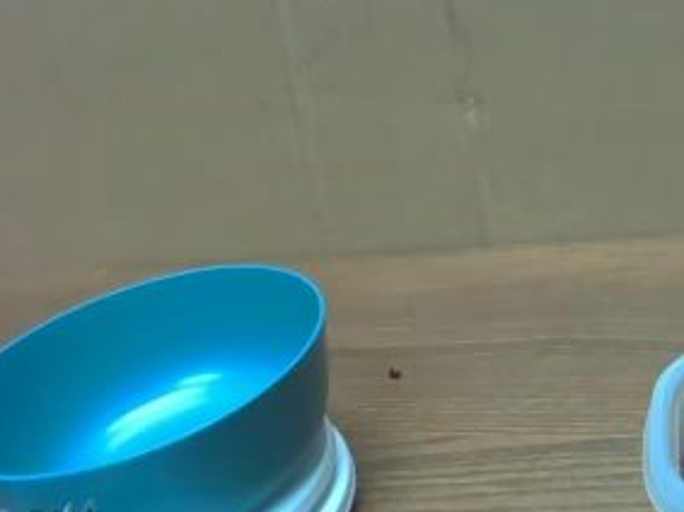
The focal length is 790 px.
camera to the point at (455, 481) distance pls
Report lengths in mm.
I'd say 388mm.
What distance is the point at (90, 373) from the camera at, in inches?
Looks like 17in.
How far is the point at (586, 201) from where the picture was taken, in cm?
Estimated at 60cm.
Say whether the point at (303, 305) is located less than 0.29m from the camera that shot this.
nope
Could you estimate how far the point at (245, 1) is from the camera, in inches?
25in.
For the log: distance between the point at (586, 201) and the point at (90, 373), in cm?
It comes to 37cm.
